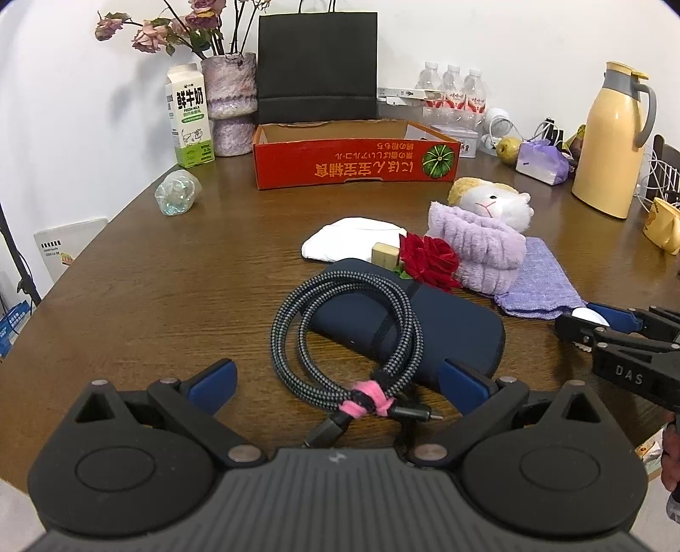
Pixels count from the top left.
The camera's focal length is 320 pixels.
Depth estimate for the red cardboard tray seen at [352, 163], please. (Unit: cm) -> Estimated at 45.1 cm.
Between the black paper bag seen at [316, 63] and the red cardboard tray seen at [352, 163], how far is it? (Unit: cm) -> Around 30.5 cm, point to point.
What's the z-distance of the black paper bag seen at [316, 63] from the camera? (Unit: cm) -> Depth: 54.9 cm.
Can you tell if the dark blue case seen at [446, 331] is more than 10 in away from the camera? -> No.
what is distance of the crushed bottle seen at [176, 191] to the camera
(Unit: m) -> Somewhere near 0.376 m.
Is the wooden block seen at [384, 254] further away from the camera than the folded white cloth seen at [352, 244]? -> No.
